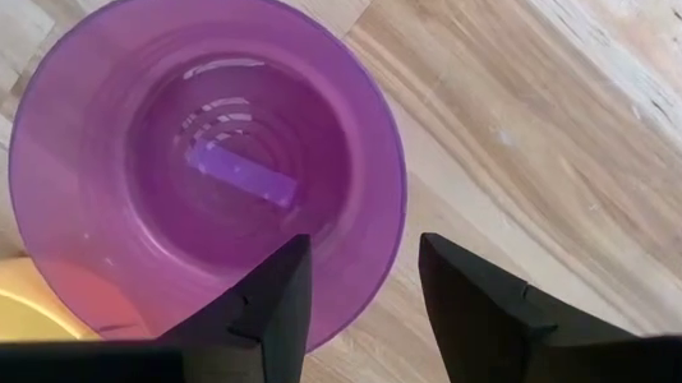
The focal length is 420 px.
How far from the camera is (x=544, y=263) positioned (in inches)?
7.12

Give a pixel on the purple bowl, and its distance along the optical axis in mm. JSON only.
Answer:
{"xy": [203, 158], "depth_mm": 167}

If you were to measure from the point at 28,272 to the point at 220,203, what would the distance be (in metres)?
0.071

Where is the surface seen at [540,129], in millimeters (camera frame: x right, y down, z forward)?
(81, -25, 168)

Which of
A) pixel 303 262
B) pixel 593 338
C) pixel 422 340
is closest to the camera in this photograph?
pixel 593 338

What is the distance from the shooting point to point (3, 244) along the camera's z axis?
0.176 m

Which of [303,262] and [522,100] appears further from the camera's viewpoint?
[522,100]

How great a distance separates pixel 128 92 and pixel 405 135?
0.109 m

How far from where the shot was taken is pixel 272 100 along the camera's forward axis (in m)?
0.162

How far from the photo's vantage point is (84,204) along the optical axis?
0.151 m

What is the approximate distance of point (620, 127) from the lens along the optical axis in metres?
0.167

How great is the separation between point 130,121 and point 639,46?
201 millimetres

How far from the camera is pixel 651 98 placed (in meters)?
0.165

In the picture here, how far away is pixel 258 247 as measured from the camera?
0.578 feet

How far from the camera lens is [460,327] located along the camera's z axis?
0.081 metres

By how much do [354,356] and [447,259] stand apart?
4.78 inches

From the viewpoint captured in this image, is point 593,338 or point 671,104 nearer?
point 593,338

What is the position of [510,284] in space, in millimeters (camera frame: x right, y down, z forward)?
(31, 17, 75)
